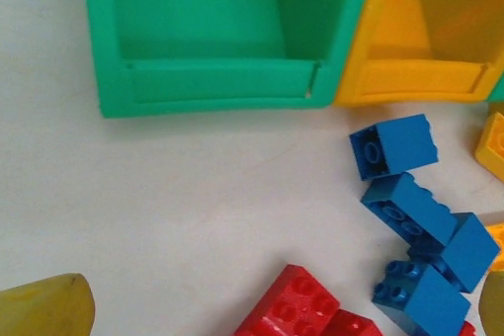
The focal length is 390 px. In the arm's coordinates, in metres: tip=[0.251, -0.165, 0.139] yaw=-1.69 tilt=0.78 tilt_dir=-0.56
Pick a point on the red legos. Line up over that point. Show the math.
Red legos: at (299, 321)
Where the gripper would land: (193, 267)
Error right in the picture ≈ 0.052 m
Error up in the picture ≈ -0.027 m
Picture right, in the arm's axes = (cos(yaw), sin(yaw)) = (cos(-1.69), sin(-1.69)) = (-0.119, -0.993)
Picture up, in the arm's axes = (-sin(yaw), cos(yaw)) = (0.993, -0.119)
Move = error right × picture right + error up × picture up = 0.052 × (-0.119, -0.993) + (-0.027) × (0.993, -0.119) = (-0.033, -0.048) m
New position = tip + move = (0.251, -0.165) + (-0.033, -0.048) = (0.218, -0.213) m
Length of the move = √((-0.033)² + (-0.048)²) = 0.058 m
Already lined up (within 0.02 m)? 0.058 ≥ 0.02, so no
